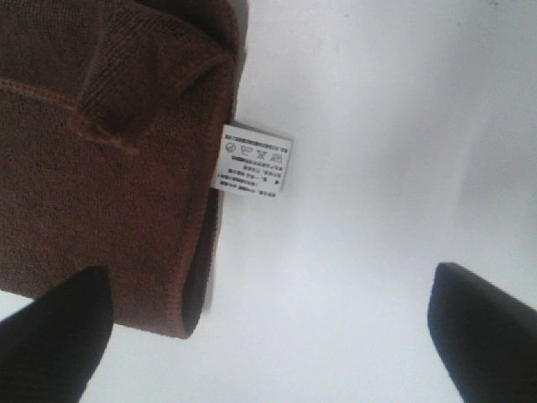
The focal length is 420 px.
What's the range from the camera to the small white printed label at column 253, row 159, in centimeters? Somewhere near 16.0 cm.
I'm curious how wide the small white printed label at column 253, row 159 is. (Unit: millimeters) 26 mm, roughly.
